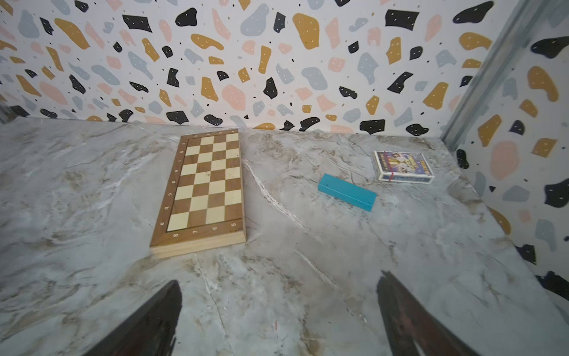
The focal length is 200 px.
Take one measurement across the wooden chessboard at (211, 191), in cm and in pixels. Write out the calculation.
True size ≈ 12.3 cm
Edges: (164, 195), (242, 190)
Size in pixels = √((242 − 164)² + (195 − 190)²) = 78 px
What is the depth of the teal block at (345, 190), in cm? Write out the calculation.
True size ≈ 8.8 cm
Edges: (320, 180), (373, 202)
Size in pixels = √((373 − 320)² + (202 − 180)²) = 57 px
Depth = focal length × true size ÷ size in pixels = 200 × 8.8 ÷ 57 = 30.9 cm
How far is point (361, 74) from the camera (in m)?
0.400
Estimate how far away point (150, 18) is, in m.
0.393
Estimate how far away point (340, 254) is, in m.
0.270
